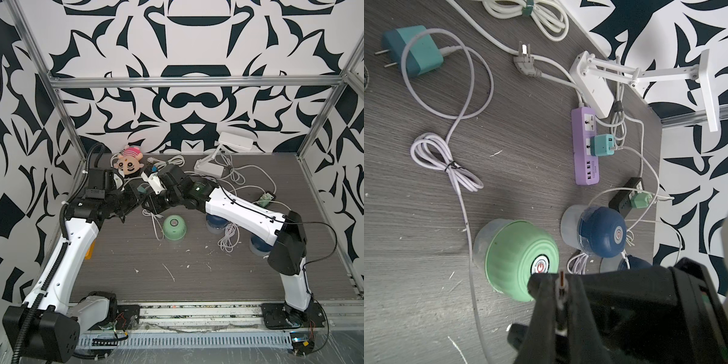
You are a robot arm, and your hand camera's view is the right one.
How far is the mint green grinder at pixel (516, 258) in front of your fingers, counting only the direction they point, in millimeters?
~98 mm
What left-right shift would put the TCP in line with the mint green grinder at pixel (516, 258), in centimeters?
left: 4 cm
